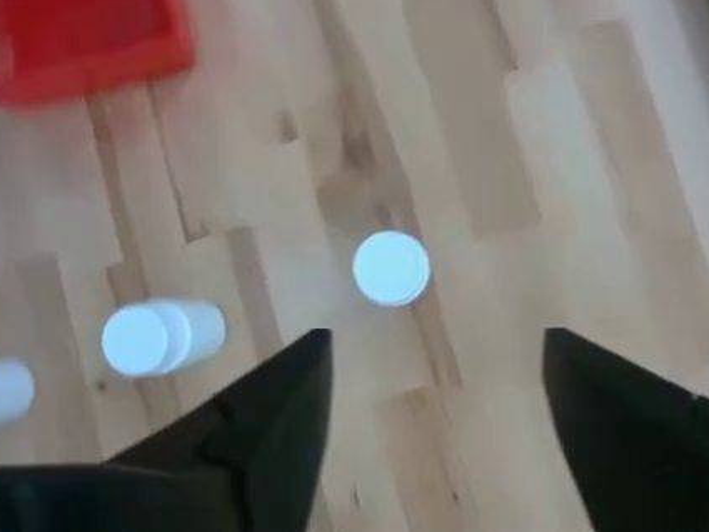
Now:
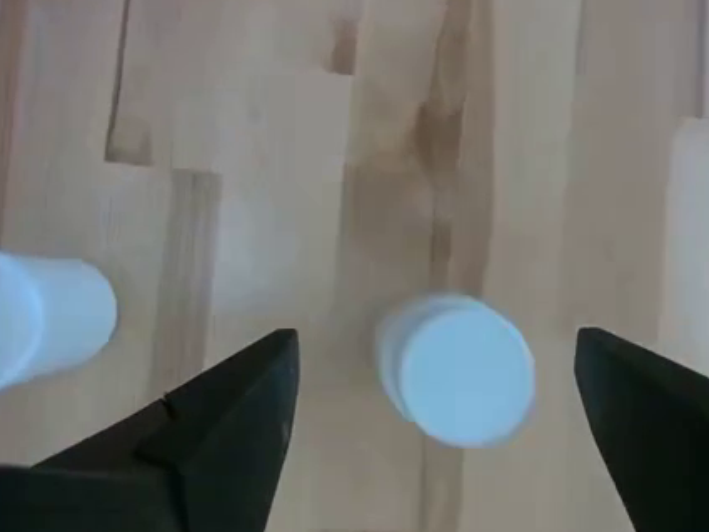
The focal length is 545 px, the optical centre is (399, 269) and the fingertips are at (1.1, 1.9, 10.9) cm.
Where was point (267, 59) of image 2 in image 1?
[248, 149]
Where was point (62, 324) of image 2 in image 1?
[200, 330]
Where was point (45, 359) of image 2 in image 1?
[195, 351]
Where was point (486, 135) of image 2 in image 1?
[387, 137]
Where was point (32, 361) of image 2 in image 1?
[189, 352]
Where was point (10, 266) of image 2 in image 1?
[169, 306]
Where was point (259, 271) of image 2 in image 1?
[291, 273]
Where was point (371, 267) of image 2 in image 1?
[350, 242]
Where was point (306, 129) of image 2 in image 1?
[284, 179]
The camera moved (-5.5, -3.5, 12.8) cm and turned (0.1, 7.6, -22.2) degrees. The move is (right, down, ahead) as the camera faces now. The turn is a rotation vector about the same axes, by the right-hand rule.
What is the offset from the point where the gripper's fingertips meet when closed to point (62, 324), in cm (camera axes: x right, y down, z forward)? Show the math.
Same point in image 1: (200, 330)
Lens distortion: small
With the camera's turn undone = (200, 330) rotated by (-0.1, -7.6, 22.2) degrees = (106, 236)
Parallax in y = 236 - 324 = -88 px
Pixels from centre = 236 - 269 = -33 px
Depth = (focal length · move down - pixels from centre · move ahead) / parallax = (545 · (-3.5) - (-33) · 12.8) / (-88) = (-1907.5 - (-422.4)) / (-88) = -1485.1 / (-88) = 16.9 cm
Right of the camera ≈ -10.6 cm
Down from the camera ≈ 1.7 cm
From the fingertips = (right, down, depth) - fingertips = (-10.6, 1.7, 16.9) - (1.1, 1.9, 10.9) = (-11.7, -0.2, 6.0) cm
Between the fingers? no
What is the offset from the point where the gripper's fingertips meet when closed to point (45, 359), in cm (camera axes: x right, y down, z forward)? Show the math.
Same point in image 1: (195, 351)
Lens distortion: small
With the camera's turn undone = (195, 351) rotated by (-0.1, -7.6, 22.2) degrees = (92, 254)
Parallax in y = 254 - 359 = -105 px
Pixels from centre = 254 - 269 = -15 px
Depth = (focal length · move down - pixels from centre · move ahead) / parallax = (545 · (-3.5) - (-15) · 12.8) / (-105) = (-1907.5 - (-192)) / (-105) = -1715.5 / (-105) = 16.3 cm
Right of the camera = (x - centre x) · depth / focal length = (45 - 399) · 16.3 / 545 = -10.6 cm
Down from the camera = (y - centre y) · depth / focal length = (359 - 269) · 16.3 / 545 = 2.7 cm
From the fingertips = (right, down, depth) - fingertips = (-10.6, 2.7, 16.3) - (1.1, 1.9, 10.9) = (-11.7, 0.8, 5.4) cm
Between the fingers? no
